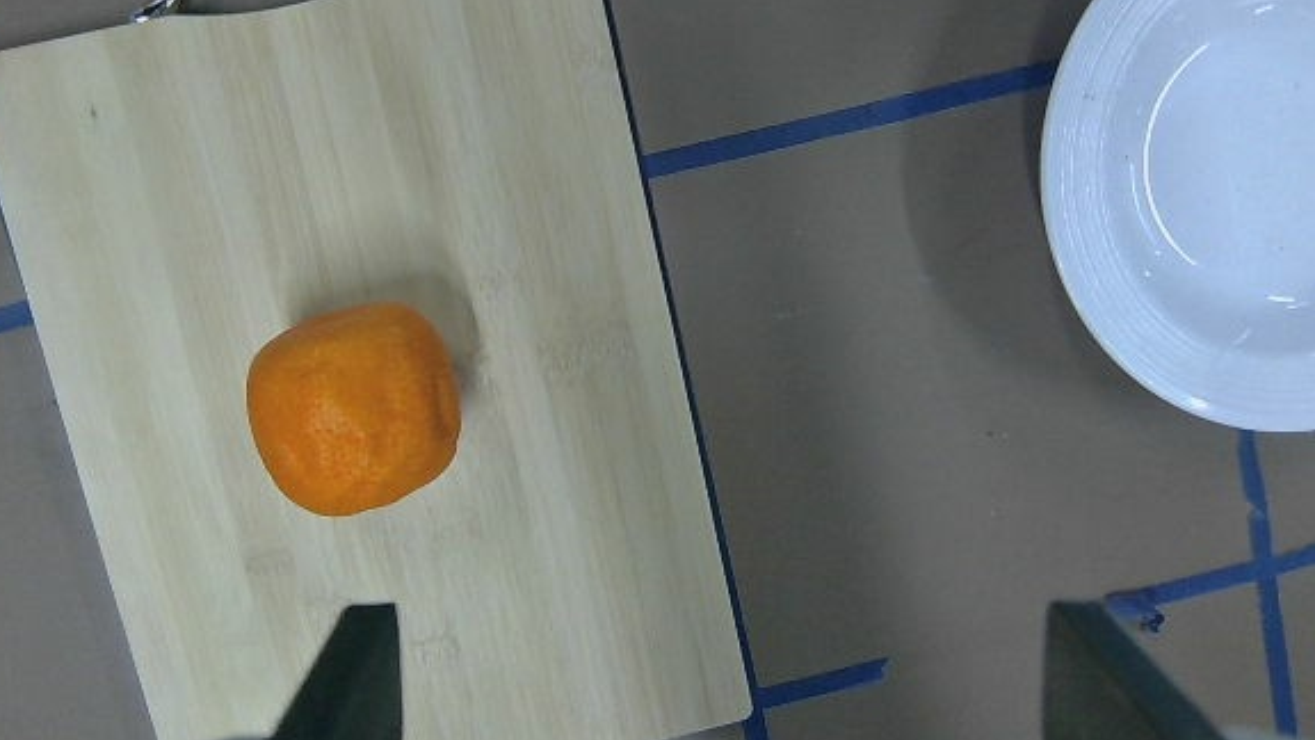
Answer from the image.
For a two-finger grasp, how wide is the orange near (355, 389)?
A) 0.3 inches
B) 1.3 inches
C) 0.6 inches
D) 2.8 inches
D

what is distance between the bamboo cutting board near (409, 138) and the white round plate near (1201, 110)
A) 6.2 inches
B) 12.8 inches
B

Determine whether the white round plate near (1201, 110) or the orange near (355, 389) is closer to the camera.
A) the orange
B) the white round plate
A

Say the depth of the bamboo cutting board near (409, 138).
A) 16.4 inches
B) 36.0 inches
A

